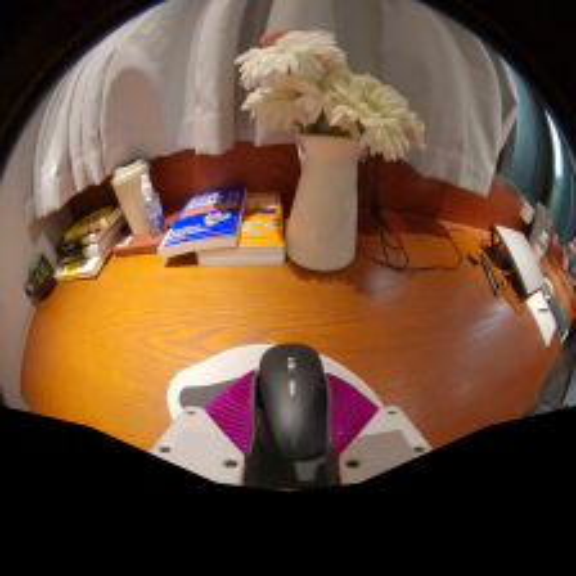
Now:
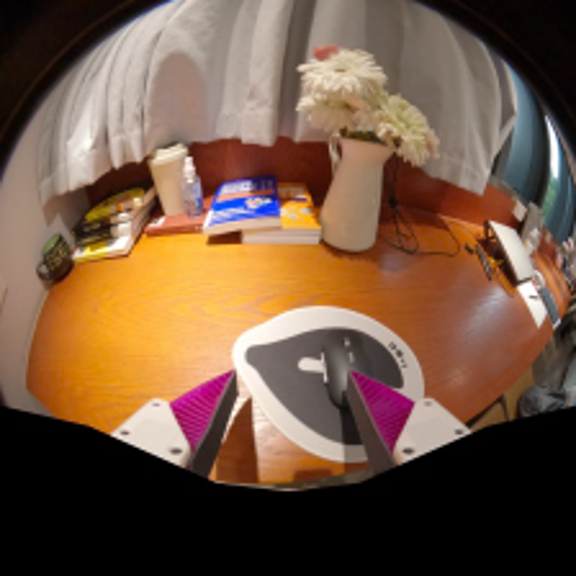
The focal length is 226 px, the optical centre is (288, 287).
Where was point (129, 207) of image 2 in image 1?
[98, 227]
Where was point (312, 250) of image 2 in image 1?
[274, 272]
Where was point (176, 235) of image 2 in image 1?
[139, 255]
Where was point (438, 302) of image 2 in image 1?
[429, 331]
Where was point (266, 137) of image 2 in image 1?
[213, 145]
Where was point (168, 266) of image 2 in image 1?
[127, 290]
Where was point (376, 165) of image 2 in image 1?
[348, 165]
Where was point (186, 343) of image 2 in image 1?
[131, 375]
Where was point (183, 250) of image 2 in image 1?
[143, 273]
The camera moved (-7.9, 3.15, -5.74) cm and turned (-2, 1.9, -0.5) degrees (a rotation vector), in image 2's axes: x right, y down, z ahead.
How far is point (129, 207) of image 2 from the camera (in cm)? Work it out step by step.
In image 1: (98, 227)
Lens distortion: too large to triangulate
Depth ≈ 37.7 cm
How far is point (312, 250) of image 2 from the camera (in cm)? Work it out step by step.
In image 1: (274, 272)
Lens distortion: small
Corrected for the turn = (274, 272) rotated by (2, -1.9, 0.5) degrees = (267, 264)
Parallax in x = 267 − 312 = -45 px
Pixels from centre = 267 − 288 = -21 px
Depth = (focal length × move right − pixels from centre × move ahead) ÷ parallax = (226 × (-7.9) − (-21) × (-5.74)) ÷ (-45) = (-1785.4 − 120.54) ÷ (-45) = -1905.94 ÷ (-45) = 42.4 cm
